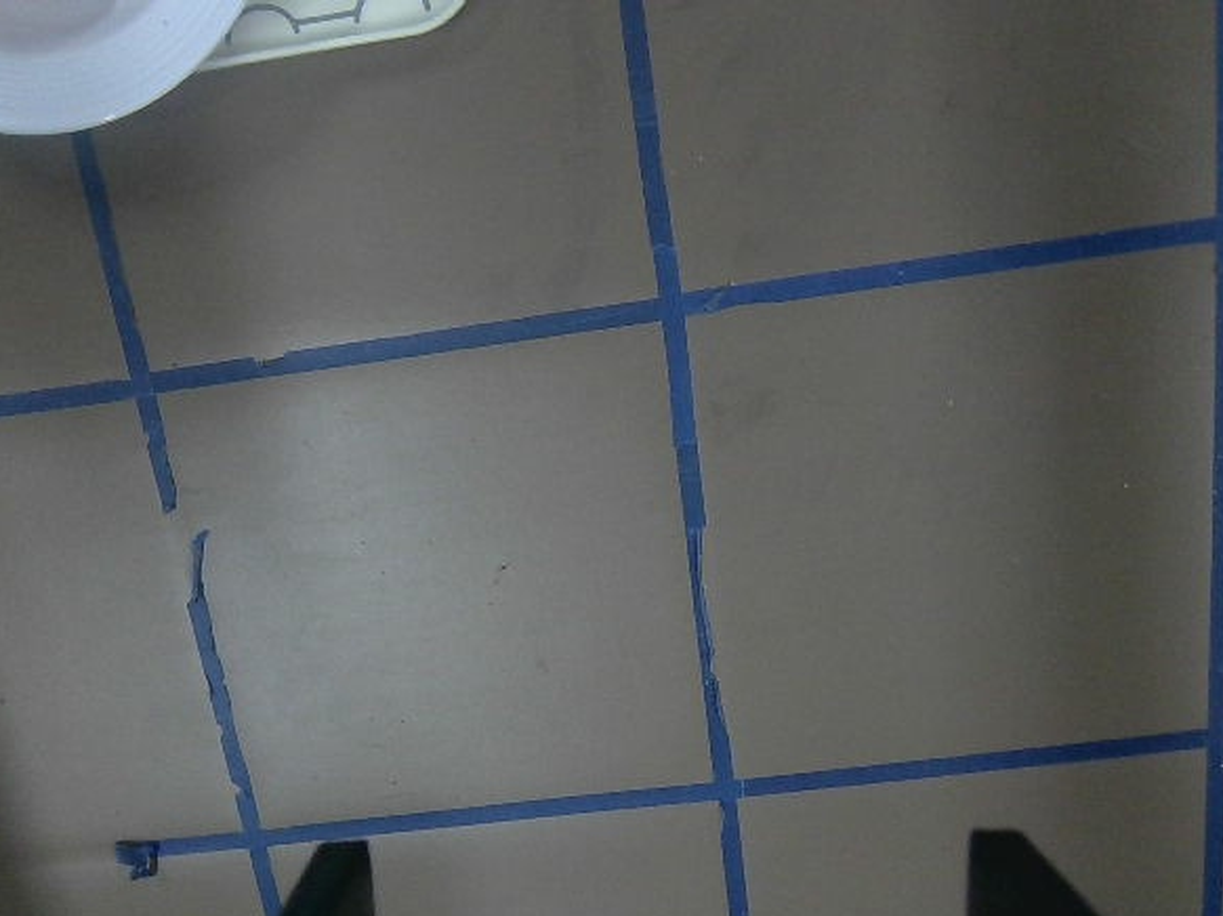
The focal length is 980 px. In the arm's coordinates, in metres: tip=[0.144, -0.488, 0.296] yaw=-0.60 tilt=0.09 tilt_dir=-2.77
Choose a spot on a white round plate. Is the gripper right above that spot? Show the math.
White round plate: at (1, 64)
Spot straight below the gripper: (649, 511)
Gap right in the image ≈ -0.264 m
Gap up in the image ≈ 0.198 m
Image right, in the arm's axes = (cos(yaw), sin(yaw)) = (cos(-0.60), sin(-0.60)) = (0.825, -0.565)
Image up, in the arm's axes = (-sin(yaw), cos(yaw)) = (0.565, 0.825)
Move = gap right × image right + gap up × image up = -0.264 × (0.825, -0.565) + 0.198 × (0.565, 0.825) = (-0.106, 0.313) m
Target = tip + move = (0.144, -0.488) + (-0.106, 0.313) = (0.038, -0.175) m
Distance to move = √((-0.106)² + 0.313²) = 0.330 m
Lined up (within 0.02 m)? 0.330 ≥ 0.02, so no
